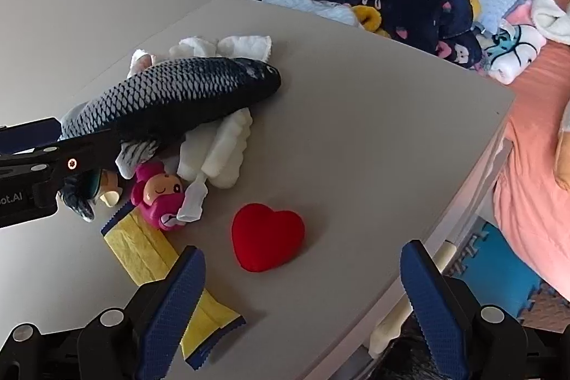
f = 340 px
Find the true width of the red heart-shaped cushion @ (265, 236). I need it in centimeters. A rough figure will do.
5

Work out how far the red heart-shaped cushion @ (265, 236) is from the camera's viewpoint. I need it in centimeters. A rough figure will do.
20

